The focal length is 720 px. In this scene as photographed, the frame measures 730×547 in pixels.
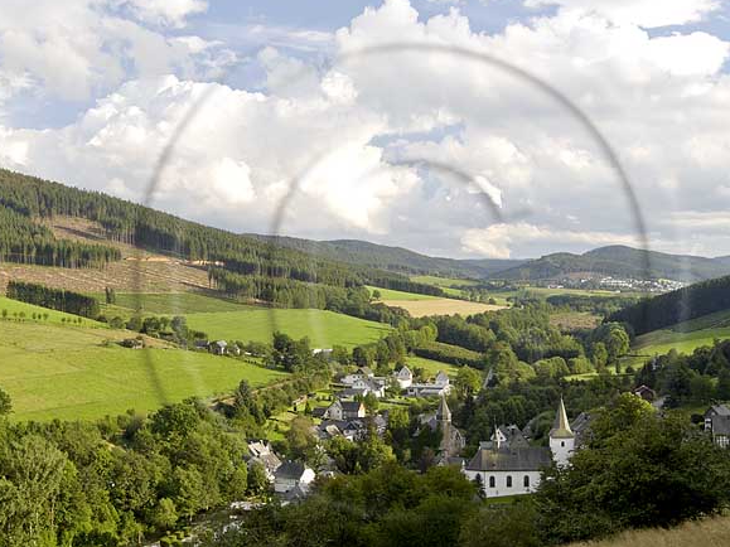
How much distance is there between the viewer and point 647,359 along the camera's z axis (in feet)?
85.8

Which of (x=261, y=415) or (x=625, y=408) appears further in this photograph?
(x=261, y=415)

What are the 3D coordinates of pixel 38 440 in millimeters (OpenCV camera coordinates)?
(-27667, 14284, 62688)

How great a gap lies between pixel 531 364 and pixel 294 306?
970cm

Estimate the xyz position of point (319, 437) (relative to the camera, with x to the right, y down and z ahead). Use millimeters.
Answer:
(-4067, 15127, 65823)

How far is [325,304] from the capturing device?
43.6 feet

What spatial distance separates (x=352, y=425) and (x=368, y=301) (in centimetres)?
5062

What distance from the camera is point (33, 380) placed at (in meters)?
82.3

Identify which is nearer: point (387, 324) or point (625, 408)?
point (387, 324)

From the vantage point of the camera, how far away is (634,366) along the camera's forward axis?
98.1 ft

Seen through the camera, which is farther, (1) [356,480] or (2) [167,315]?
(1) [356,480]

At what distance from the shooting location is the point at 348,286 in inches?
563

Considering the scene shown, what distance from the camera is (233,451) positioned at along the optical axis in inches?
2529

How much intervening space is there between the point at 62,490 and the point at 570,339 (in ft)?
190

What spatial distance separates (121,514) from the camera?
6551 centimetres

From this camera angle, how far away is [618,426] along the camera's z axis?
78.2 feet

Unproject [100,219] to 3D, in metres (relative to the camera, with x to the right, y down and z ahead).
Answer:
(-27.44, -5.51, 76.43)

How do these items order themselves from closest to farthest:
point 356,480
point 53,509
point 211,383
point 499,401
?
point 211,383 → point 356,480 → point 499,401 → point 53,509

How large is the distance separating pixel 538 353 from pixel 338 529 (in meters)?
17.5

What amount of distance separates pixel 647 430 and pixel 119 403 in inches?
2709

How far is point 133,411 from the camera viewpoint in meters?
77.6

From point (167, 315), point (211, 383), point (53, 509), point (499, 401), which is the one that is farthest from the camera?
point (53, 509)

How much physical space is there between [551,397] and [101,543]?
1700 inches
